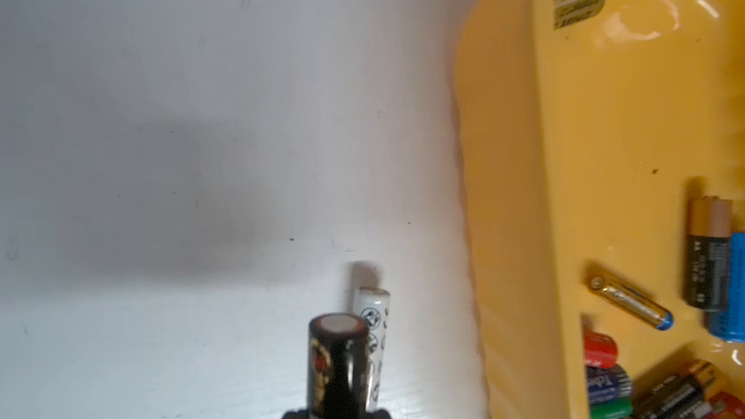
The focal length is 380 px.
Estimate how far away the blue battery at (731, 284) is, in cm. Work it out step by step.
Actual size ≈ 4.8 cm
Endpoints: (728, 341), (735, 232)
Apparent size = √((735 - 728)² + (341 - 232)²) = 109 px
Depth = focal length × actual size / apparent size = 380 × 4.8 / 109 = 16.7 cm
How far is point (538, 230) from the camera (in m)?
0.102
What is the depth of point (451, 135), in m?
0.158
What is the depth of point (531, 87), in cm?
9.5
